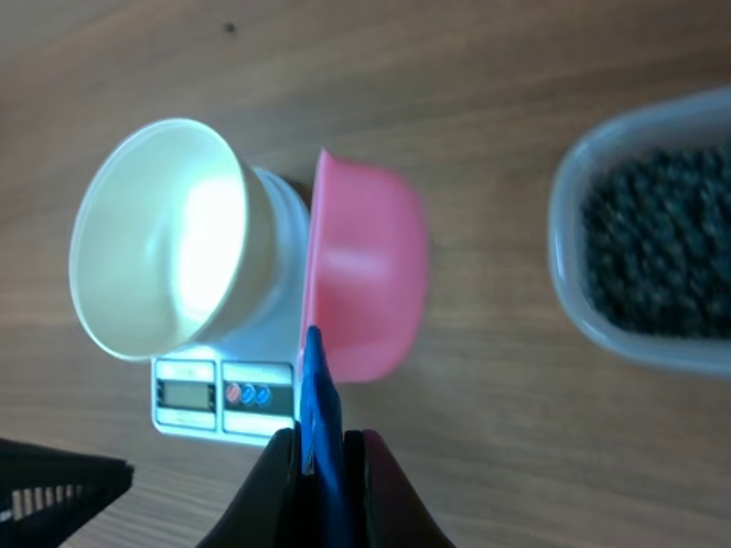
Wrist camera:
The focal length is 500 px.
A straight line from the surface at (544, 486) to the surface at (383, 78) would be 0.31 m long.
Measured from the camera, the farther of the surface at (468, 98) and the surface at (544, 486) is the surface at (468, 98).
Taking depth into account, the surface at (130, 461) and the surface at (157, 166) are 0.27 m apart.
Of the surface at (22, 291) and the surface at (130, 461), nearest the camera position is the surface at (130, 461).
The 3D distance between the surface at (497, 293) and the surface at (22, 291) comes to 0.54 m.
In this image, the depth of the surface at (383, 78) is roughly 0.39 m.
